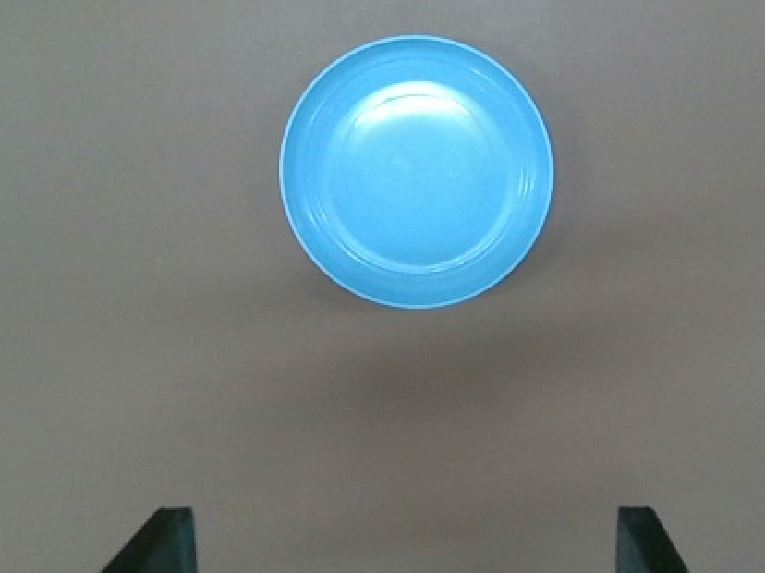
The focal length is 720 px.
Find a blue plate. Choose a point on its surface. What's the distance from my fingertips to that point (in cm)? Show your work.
Where the fingertips would meet: at (407, 522), depth ≈ 16.4 cm
Blue plate: at (418, 172), depth ≈ 53.6 cm
Ahead = object depth - fingertip depth = 53.6 - 16.4 = 37.2 cm
Right of the fingertips ≈ -1.5 cm
Down from the fingertips ≈ -12.1 cm
Total distance = sqrt(ahead^2 + right^2 + down^2) = sqrt(37.2^2 + (-1.5)^2 + (-12.1)^2) = 39.1 cm
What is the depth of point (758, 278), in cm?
56.3
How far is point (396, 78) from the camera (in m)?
0.521
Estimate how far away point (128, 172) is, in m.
0.535
